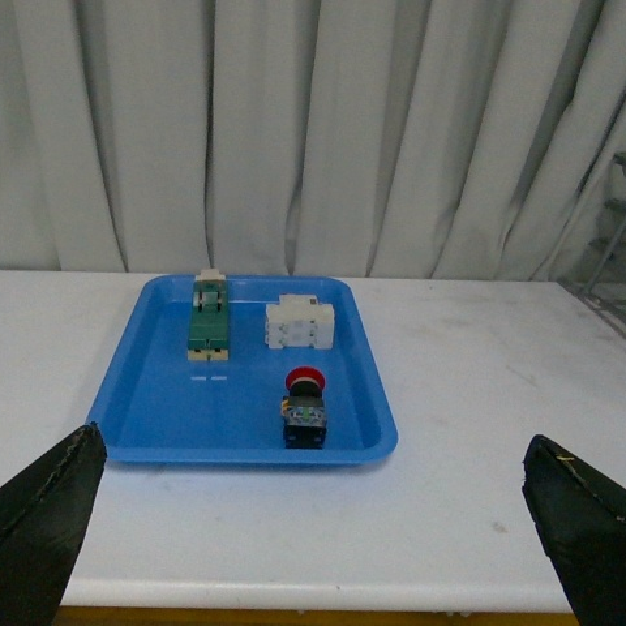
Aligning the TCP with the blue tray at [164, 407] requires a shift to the left.
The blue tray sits 20.2 in from the camera.
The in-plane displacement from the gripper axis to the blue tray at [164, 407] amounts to 4.0 in to the left and 10.3 in down.
